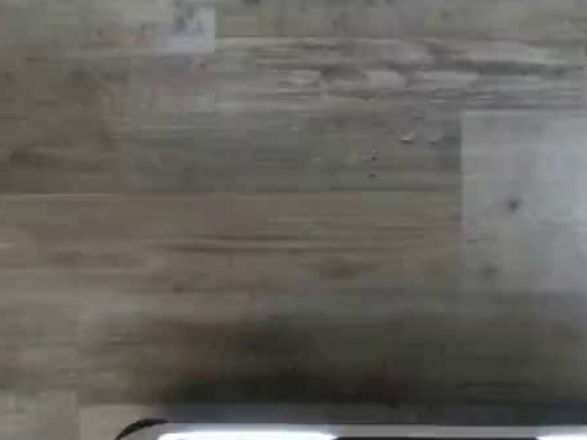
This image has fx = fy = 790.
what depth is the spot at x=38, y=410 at ~32.3 inches.
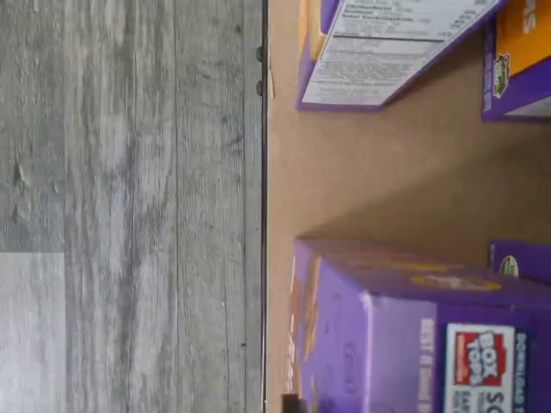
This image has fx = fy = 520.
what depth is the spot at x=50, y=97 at ~14.0 inches.
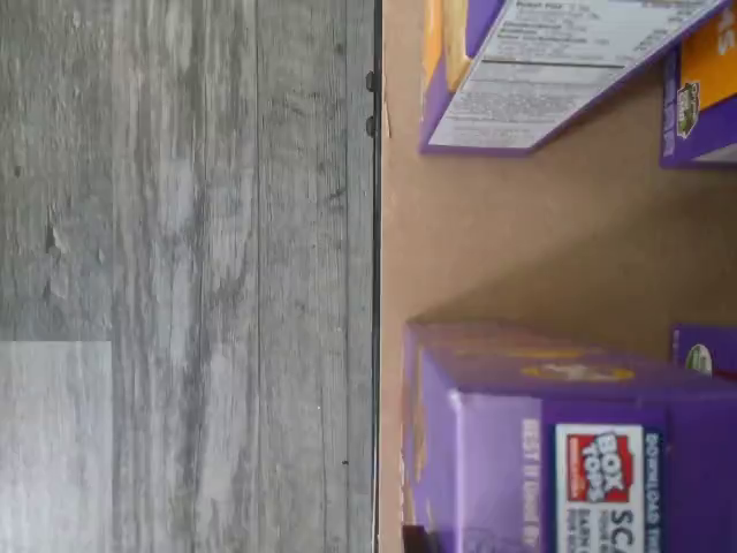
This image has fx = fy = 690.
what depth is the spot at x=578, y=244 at ~12.0 inches.
